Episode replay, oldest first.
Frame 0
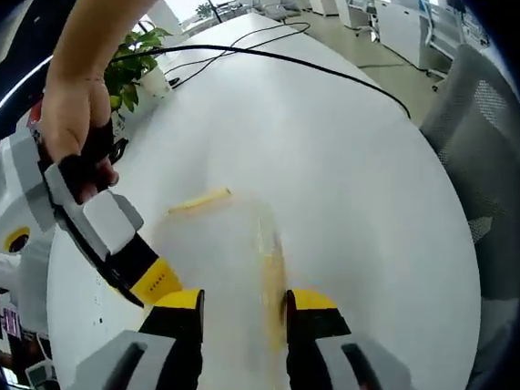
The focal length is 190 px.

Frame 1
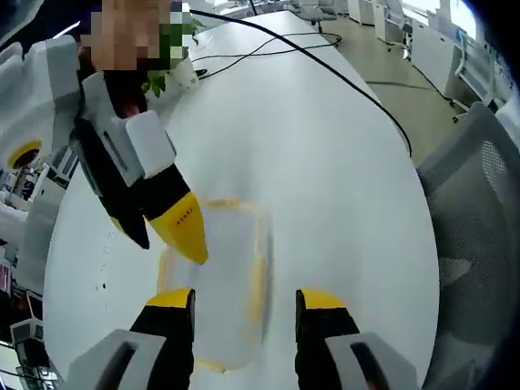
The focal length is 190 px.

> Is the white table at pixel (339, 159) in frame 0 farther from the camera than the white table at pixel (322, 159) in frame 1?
No.
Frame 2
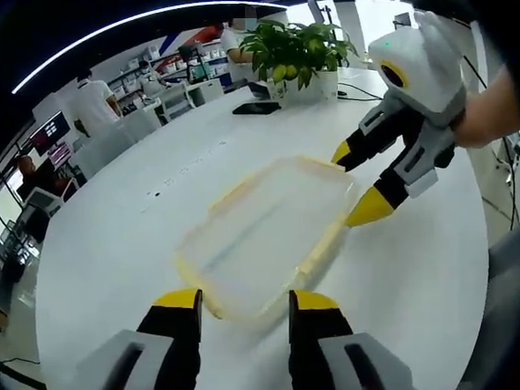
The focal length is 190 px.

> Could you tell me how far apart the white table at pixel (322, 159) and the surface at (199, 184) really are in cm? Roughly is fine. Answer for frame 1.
21 centimeters.
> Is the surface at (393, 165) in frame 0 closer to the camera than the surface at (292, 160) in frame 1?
Yes.
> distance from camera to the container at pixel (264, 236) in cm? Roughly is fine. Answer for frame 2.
23 centimeters.
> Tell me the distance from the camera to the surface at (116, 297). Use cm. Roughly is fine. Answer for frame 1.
25 centimeters.
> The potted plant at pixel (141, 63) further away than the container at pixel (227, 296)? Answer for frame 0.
Yes.
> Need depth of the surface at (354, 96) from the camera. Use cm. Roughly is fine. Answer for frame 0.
26 centimeters.
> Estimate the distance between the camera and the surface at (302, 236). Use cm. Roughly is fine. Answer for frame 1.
24 centimeters.
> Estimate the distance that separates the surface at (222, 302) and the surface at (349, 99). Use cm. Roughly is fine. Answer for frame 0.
33 centimeters.
